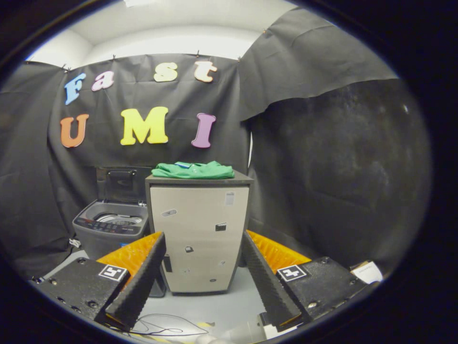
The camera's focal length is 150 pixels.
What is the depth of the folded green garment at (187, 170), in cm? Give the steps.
Real size ≈ 31.8 cm
Edge pixels: (151, 170), (233, 170)
Size in pixels = 233 − 151 = 82 px
Distance from the camera = focal length × real size ÷ size in pixels = 150 × 31.8 ÷ 82 = 58.2 cm
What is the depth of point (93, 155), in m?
0.959
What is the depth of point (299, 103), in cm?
57.4
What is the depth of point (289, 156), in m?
0.726
